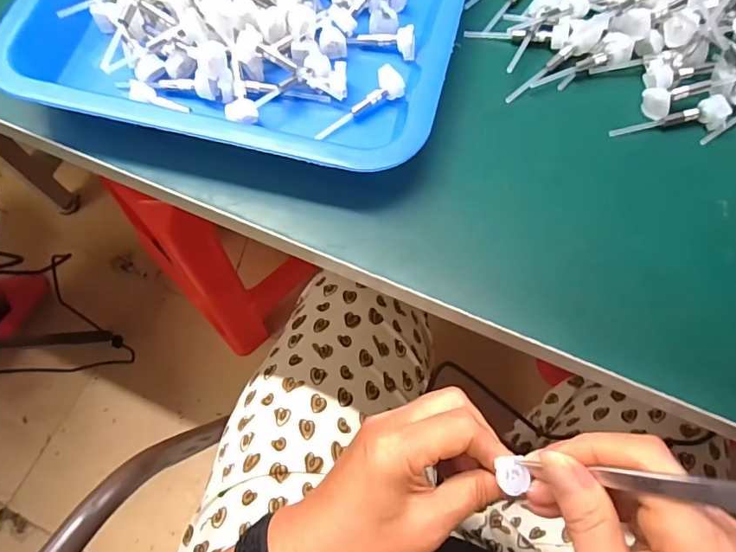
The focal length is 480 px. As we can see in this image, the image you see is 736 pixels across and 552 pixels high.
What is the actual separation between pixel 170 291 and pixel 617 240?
3.139ft

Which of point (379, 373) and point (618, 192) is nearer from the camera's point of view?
point (618, 192)

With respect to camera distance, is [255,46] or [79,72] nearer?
[255,46]

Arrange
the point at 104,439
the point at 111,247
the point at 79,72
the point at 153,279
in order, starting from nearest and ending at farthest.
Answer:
the point at 79,72 < the point at 104,439 < the point at 153,279 < the point at 111,247

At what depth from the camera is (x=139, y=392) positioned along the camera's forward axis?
0.969 m

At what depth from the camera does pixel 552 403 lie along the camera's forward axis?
55.3cm

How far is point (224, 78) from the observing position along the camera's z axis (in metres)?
0.290

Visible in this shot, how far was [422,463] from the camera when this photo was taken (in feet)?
0.751

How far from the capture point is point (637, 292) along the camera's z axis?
0.265 metres

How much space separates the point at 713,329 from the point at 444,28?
0.226 metres

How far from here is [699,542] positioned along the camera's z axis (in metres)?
0.175

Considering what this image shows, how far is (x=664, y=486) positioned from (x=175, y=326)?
3.148 ft

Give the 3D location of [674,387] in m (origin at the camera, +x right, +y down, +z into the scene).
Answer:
(0.154, 0.056, 0.241)

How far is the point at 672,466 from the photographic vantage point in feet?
0.620

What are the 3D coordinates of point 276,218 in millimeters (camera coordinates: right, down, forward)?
(-53, -33, 279)

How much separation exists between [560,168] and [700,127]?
9.2cm

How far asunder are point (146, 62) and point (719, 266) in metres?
0.355

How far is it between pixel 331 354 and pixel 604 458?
1.017ft

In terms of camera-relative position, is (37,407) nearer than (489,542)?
No

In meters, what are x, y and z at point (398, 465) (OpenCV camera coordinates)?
(0.014, 0.091, 0.227)

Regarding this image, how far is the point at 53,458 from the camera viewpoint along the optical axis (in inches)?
37.15

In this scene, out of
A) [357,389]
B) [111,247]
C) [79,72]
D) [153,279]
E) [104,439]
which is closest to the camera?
[79,72]

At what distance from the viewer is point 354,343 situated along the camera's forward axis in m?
0.493
